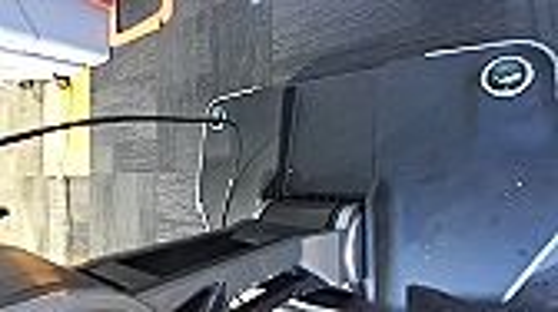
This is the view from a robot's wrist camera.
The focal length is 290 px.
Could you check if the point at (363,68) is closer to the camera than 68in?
yep
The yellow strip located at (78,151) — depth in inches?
65.8in
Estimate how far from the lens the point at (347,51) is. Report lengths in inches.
31.8in
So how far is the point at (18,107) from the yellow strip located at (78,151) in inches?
41.8in
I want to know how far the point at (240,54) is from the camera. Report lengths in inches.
40.1in
